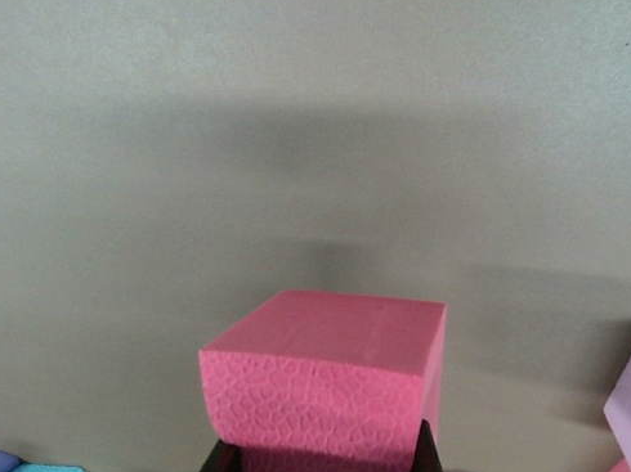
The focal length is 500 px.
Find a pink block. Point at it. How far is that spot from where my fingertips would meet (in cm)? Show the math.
Where the fingertips would meet: at (328, 443), depth ≈ 16.4 cm
Pink block: at (322, 382), depth ≈ 12.1 cm
Ahead = object depth - fingertip depth = 12.1 - 16.4 = -4.3 cm
Right of the fingertips ≈ 0.1 cm
Down from the fingertips ≈ -3.0 cm
Distance = √(ahead² + right² + down²) = √((-4.3)² + 0.1² + (-3.0)²) = 5.2 cm
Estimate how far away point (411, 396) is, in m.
0.117
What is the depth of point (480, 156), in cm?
25.2
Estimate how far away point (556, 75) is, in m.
0.233
